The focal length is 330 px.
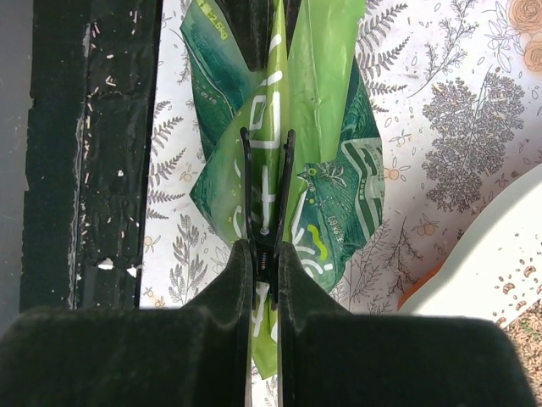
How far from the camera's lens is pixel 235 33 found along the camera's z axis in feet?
0.457

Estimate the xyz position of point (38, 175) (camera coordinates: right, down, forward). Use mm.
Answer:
(-230, -31, 326)

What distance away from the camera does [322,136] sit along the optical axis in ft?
0.646

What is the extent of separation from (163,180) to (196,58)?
0.161 m

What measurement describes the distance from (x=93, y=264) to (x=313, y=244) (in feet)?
0.788

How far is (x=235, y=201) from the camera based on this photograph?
0.176 metres

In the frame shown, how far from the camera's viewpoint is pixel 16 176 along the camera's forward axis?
12.88 inches

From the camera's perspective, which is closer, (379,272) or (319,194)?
(319,194)

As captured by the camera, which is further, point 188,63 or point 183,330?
point 188,63

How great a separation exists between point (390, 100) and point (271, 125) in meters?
0.214

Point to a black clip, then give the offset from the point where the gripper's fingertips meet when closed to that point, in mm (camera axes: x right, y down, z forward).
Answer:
(248, 182), offset (-8, -29, -12)

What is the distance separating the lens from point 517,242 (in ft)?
0.647

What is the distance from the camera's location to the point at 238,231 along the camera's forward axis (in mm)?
177

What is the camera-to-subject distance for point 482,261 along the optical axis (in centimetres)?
19.9

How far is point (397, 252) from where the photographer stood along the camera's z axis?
0.312 meters

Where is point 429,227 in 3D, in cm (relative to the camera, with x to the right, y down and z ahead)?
(14.8, 1.9, 30.9)

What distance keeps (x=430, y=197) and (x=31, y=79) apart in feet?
1.310

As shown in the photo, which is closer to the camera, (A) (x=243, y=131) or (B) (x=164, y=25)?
(A) (x=243, y=131)
